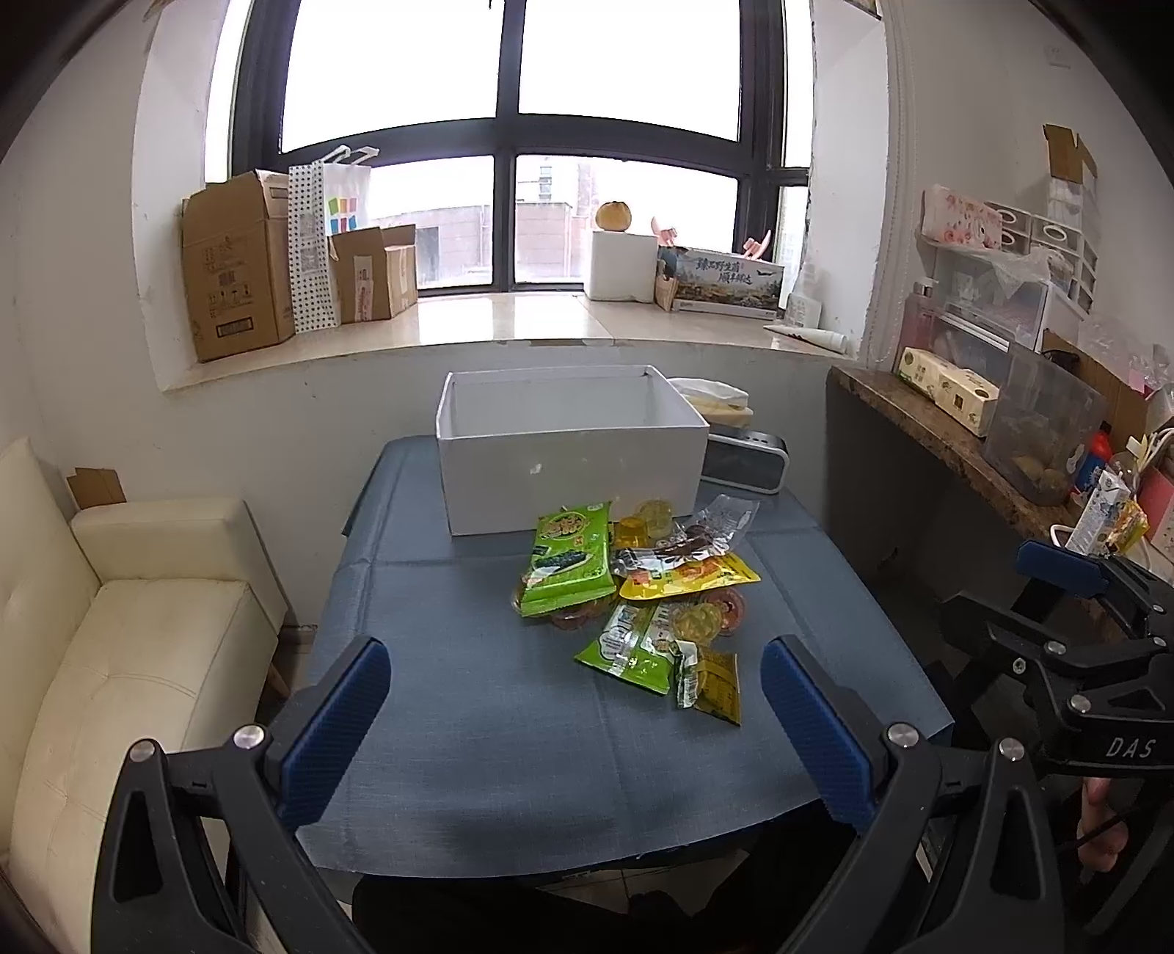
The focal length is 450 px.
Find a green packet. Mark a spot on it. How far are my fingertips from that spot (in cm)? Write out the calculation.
Where the fingertips would meet: pixel (577, 625), depth ~ 13.1 cm
Green packet: pixel (569, 571), depth ~ 36.9 cm
Ahead = object depth - fingertip depth = 36.9 - 13.1 = 23.8 cm
Right of the fingertips ~ -0.8 cm
Down from the fingertips ~ 1.8 cm
Distance = sqrt(ahead**2 + right**2 + down**2) = sqrt(23.8**2 + (-0.8)**2 + 1.8**2) = 23.9 cm
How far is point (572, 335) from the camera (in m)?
0.719
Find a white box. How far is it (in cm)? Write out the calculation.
Position in the image: (532, 442)
Edges: (440, 455), (707, 434)
Size in pixels = sqrt((707 - 440)**2 + (455 - 434)**2) = 268 px
Actual size ~ 27.7 cm
Distance = focal length * actual size / size in pixels = 450 * 27.7 / 268 = 46.5 cm
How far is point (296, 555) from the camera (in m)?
0.845
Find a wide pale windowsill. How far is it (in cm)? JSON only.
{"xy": [523, 316], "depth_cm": 83.9}
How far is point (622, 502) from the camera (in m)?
0.497
